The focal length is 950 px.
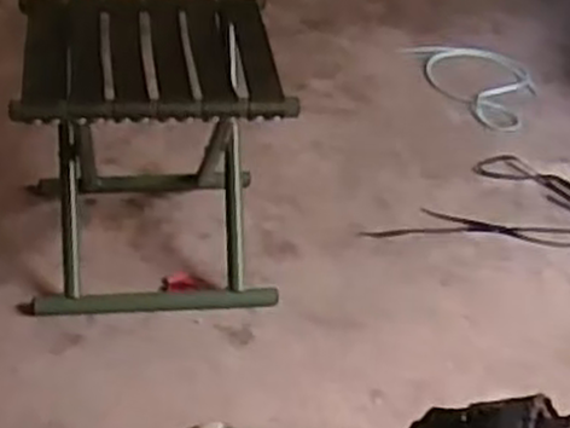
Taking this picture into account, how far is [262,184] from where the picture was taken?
142.0cm

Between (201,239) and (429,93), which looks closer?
(201,239)

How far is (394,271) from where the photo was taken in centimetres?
129.3

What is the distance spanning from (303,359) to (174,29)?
0.427m

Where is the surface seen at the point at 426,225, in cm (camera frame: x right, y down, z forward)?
(20.2, 1.7, 138.6)

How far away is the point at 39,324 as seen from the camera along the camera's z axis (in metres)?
1.154

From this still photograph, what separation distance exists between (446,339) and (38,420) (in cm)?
51.2

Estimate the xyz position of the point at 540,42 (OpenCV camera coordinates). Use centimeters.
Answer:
(48.0, -32.3, 187.2)

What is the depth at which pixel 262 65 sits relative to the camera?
42.83 inches

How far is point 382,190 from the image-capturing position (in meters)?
1.436

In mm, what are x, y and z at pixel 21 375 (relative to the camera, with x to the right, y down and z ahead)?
(-309, 189, 1080)

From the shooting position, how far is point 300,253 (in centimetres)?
130.5

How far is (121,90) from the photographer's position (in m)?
1.019

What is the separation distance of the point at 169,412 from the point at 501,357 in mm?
415

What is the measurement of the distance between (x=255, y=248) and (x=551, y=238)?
422 mm

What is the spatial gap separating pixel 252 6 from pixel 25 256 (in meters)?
0.452

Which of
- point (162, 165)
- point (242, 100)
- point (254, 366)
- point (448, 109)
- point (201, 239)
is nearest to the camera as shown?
point (242, 100)

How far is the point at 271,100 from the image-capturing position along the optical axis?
3.350 feet

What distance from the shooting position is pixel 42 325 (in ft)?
3.772

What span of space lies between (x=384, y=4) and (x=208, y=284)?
3.031 feet

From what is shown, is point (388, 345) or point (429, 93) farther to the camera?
point (429, 93)

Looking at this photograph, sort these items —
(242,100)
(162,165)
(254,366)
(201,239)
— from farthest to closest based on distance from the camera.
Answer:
(162,165) → (201,239) → (254,366) → (242,100)

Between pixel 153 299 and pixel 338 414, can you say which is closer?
pixel 338 414
